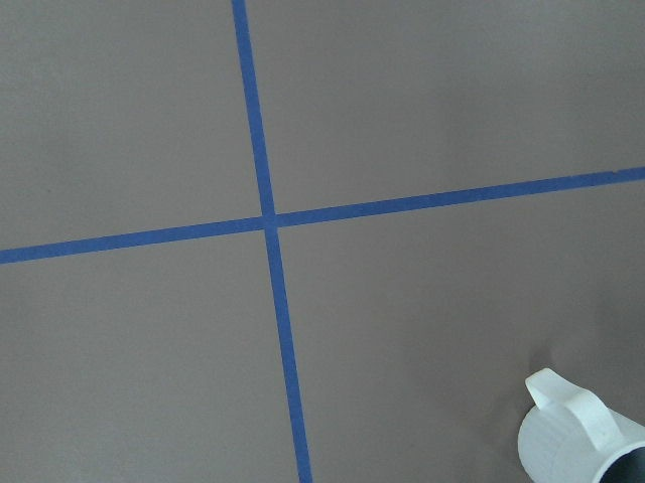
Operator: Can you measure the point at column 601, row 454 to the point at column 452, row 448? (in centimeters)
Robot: 11
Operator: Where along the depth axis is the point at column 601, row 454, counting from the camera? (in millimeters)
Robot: 285
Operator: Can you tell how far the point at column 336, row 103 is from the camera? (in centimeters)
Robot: 35
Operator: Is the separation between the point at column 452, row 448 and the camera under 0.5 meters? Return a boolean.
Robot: true
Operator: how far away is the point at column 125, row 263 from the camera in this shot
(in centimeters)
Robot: 35
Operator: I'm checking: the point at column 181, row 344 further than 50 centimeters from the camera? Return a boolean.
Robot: false
